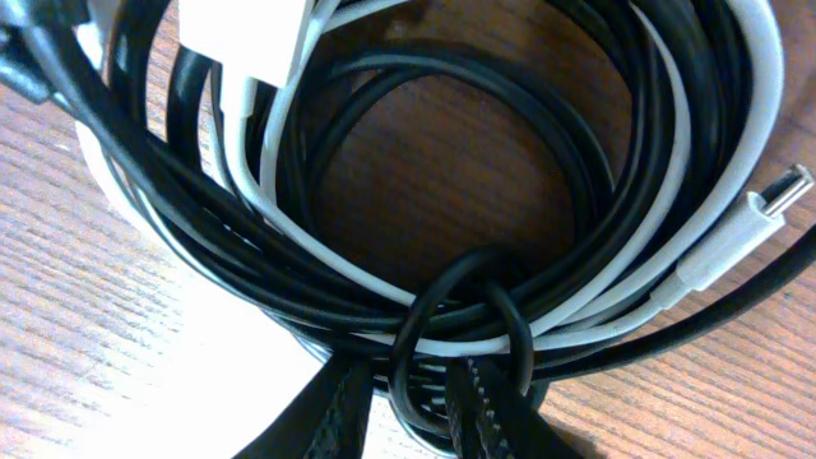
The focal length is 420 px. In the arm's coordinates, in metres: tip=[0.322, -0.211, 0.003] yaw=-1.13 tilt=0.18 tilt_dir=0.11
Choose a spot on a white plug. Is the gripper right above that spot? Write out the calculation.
White plug: pixel (245, 32)
Going straight down, the gripper lands at: (407, 376)
Offset right in the picture ~ -0.025 m
Offset up in the picture ~ 0.069 m
Picture right, in the arm's axes = (cos(yaw), sin(yaw)) = (cos(-1.13), sin(-1.13)) = (0.427, -0.904)
Picture up, in the arm's axes = (-sin(yaw), cos(yaw)) = (0.904, 0.427)
Move = offset right * picture right + offset up * picture up = -0.025 * (0.427, -0.904) + 0.069 * (0.904, 0.427) = (0.052, 0.052) m
New position = tip + move = (0.322, -0.211) + (0.052, 0.052) = (0.374, -0.159) m
Distance to move = sqrt(0.052**2 + 0.052**2) = 0.074 m
Lined up (within 0.02 m)? 0.074 >= 0.02, so no
